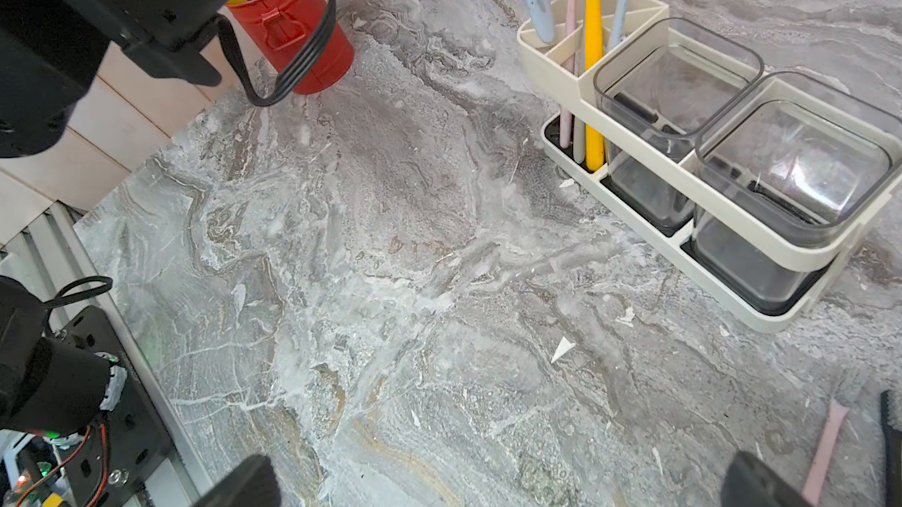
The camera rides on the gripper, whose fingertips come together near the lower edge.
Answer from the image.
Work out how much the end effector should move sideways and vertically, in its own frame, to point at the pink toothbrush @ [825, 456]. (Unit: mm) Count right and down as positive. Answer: +177, +136
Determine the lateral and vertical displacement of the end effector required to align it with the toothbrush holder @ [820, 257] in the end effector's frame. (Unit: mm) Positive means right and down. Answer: +149, +25
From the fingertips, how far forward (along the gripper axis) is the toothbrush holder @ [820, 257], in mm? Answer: 126
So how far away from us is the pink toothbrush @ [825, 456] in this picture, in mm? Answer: 255
